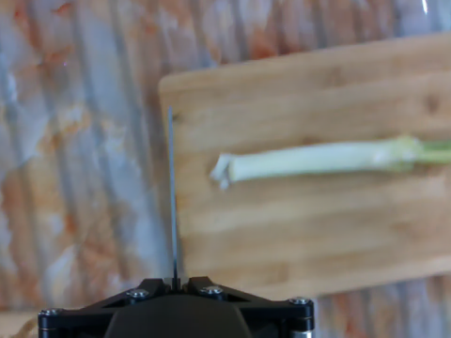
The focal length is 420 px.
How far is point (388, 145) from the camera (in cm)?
41.2
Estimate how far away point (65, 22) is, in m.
0.42
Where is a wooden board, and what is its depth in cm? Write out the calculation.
Pixel: (313, 235)
Endpoints: (317, 52), (349, 288)
Span in the image = √((349 - 317)² + (288 - 52)²) = 238 px
Real span ≈ 23.8 cm
Distance from the camera = focal length · real span / span in the image = 420 · 23.8 / 238 = 42.0 cm
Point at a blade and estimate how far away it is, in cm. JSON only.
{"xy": [171, 131], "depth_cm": 41.3}
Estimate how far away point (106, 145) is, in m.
0.43
